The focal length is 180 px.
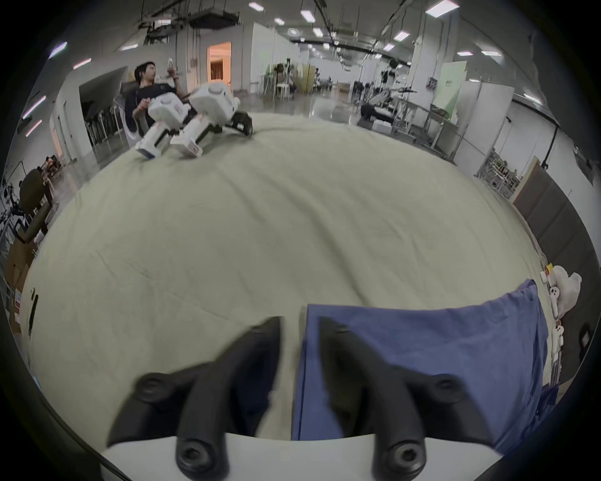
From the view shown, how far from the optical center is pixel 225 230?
187mm

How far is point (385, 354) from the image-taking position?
115mm

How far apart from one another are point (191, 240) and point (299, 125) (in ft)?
1.61

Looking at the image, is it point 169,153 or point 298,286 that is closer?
point 298,286

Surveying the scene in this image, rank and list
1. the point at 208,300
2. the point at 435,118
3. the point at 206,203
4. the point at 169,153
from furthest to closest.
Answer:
the point at 435,118 → the point at 169,153 → the point at 206,203 → the point at 208,300

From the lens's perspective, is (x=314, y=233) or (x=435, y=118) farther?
(x=435, y=118)

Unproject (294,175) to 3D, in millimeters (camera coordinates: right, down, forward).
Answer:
(-10, -105, 274)

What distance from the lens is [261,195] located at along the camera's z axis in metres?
0.23

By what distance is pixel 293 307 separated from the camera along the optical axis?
14.2cm

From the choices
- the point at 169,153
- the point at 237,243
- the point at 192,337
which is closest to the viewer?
the point at 192,337

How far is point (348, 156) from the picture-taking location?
353 mm

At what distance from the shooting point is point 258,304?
0.459ft

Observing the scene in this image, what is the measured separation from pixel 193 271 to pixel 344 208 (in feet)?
0.64

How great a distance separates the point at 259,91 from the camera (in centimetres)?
429.2

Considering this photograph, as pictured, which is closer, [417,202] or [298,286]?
[298,286]

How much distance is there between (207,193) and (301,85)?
21.777ft

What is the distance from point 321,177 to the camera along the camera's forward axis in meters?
0.28

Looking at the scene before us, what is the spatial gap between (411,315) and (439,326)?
0.04 metres

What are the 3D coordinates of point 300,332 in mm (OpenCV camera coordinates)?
(0, 71, 126)

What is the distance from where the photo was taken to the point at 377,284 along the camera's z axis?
16.2cm

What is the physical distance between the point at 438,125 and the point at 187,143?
438.9cm

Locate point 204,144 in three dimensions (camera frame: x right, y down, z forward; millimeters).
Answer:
(-241, -241, 359)

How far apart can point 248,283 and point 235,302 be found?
2.1 centimetres
